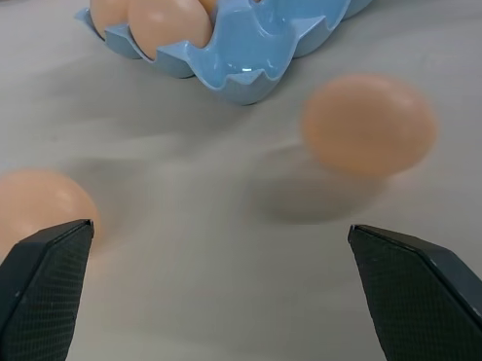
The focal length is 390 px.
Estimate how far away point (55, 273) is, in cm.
7.6
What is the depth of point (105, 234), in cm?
16.5
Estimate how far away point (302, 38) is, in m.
0.183
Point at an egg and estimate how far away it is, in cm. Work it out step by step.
Position in the image: (166, 15)
Edge pixels: (129, 26), (202, 8)
Span in pixels = sqrt((202 - 129)**2 + (26 - 8)**2) = 75 px
True span ~ 3.9 cm
Distance from the camera = focal length * true span / span in pixels = 390 * 3.9 / 75 = 20.3 cm
